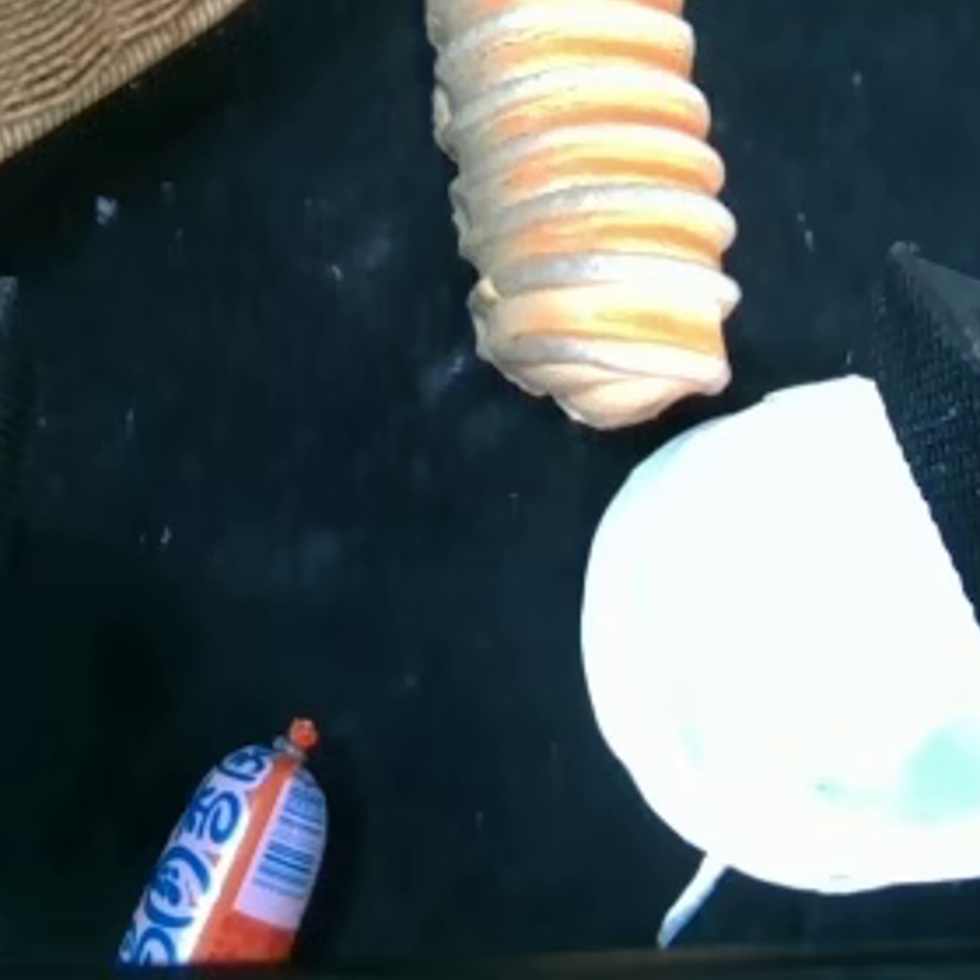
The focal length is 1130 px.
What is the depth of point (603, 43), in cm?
25.3
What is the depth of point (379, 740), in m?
0.23
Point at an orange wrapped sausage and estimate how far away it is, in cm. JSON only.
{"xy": [232, 859], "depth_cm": 19.9}
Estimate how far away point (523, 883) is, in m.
0.23
